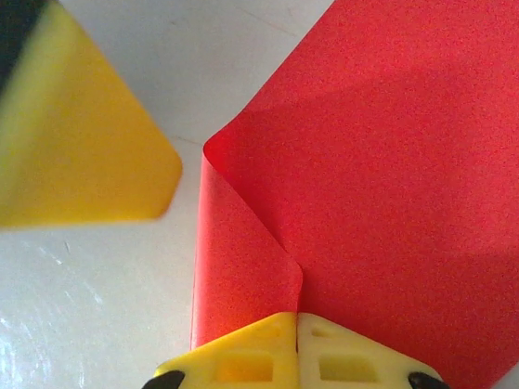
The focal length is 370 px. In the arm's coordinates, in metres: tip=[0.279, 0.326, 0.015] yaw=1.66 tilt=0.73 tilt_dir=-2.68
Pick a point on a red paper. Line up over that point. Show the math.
Red paper: pixel (408, 163)
Going straight down, the gripper lands at: (301, 330)
Error right in the image ≈ 0.030 m
Error up in the image ≈ 0.043 m
Image right, in the arm's axes = (cos(yaw), sin(yaw)) = (cos(1.66), sin(1.66)) = (-0.089, 0.996)
Image up, in the arm's axes = (-sin(yaw), cos(yaw)) = (-0.996, -0.089)
Move = error right · image right + error up · image up = 0.030 · (-0.089, 0.996) + 0.043 · (-0.996, -0.089) = (-0.045, 0.026) m
Goal = tip + move = (0.279, 0.326) + (-0.045, 0.026) = (0.234, 0.352) m
Length of the move = √((-0.045)² + 0.026²) = 0.052 m
Lined up to begin with (within 0.02 m)? 0.052 ≥ 0.02, so no
